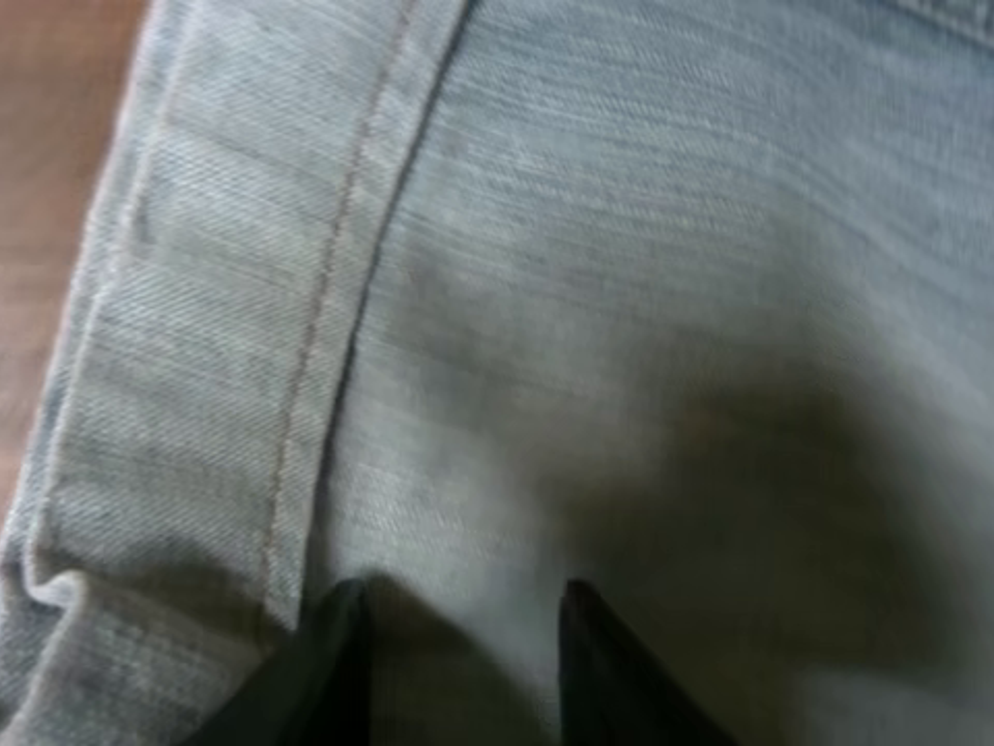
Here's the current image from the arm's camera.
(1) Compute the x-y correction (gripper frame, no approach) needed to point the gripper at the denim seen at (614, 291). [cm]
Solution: right by 2.4; up by 3.7
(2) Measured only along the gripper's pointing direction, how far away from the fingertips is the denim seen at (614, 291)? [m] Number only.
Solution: 0.033
